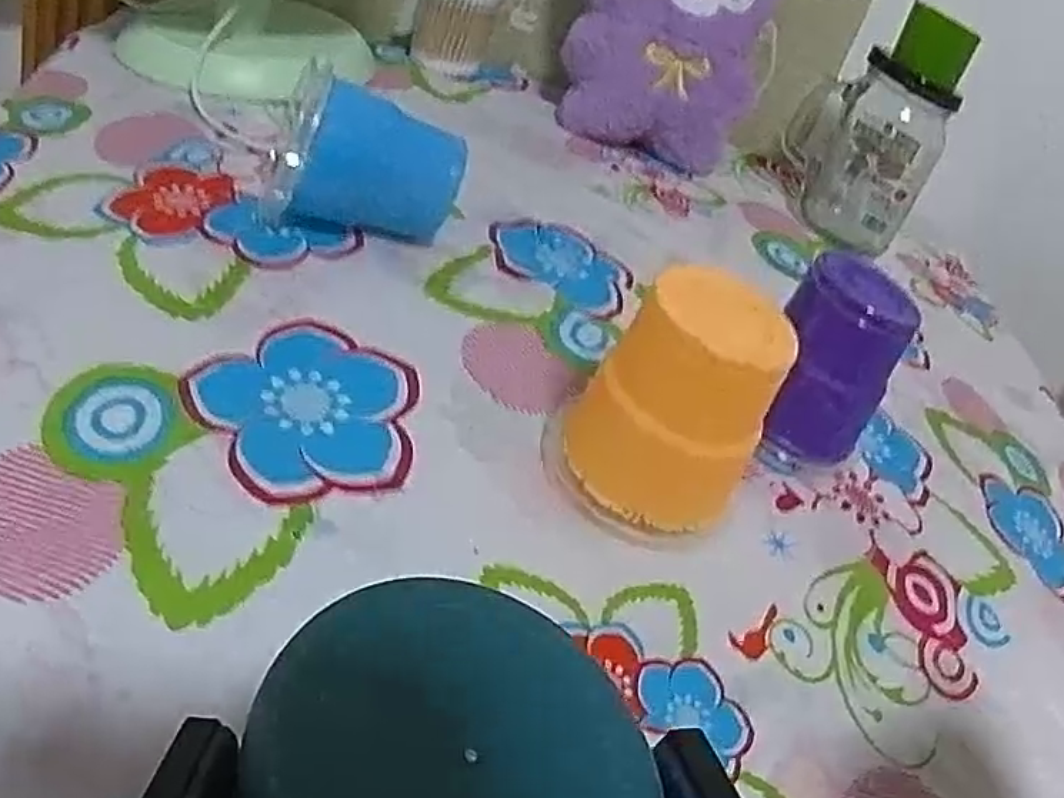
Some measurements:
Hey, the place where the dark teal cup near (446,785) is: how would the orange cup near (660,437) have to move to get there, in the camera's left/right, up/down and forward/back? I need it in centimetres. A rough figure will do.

7 left / 6 down / 18 back

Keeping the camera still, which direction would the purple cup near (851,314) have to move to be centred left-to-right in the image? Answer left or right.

left

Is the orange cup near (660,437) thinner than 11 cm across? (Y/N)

Y

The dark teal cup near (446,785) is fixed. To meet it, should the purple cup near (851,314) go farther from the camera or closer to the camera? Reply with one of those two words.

closer

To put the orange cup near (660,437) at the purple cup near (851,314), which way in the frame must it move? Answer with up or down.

up

